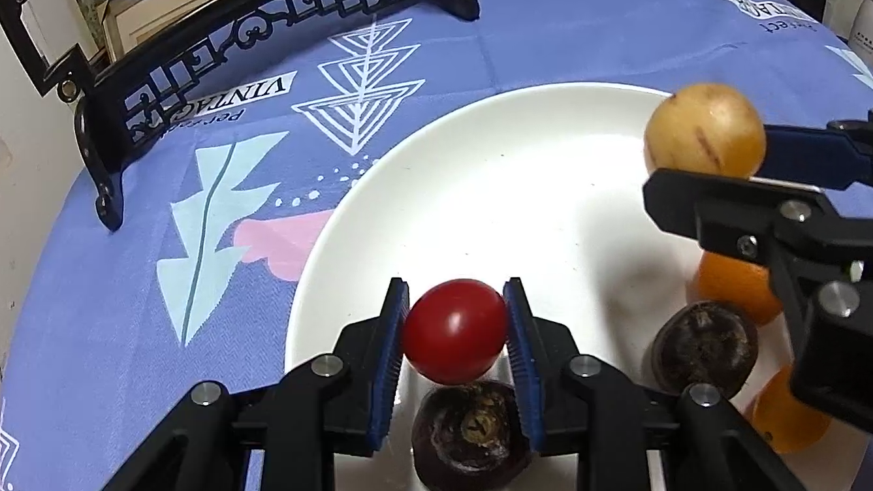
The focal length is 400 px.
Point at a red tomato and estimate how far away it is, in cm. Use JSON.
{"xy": [455, 330], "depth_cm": 9.7}
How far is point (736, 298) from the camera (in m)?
0.119
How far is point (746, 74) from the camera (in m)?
0.248
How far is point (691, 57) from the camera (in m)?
0.270
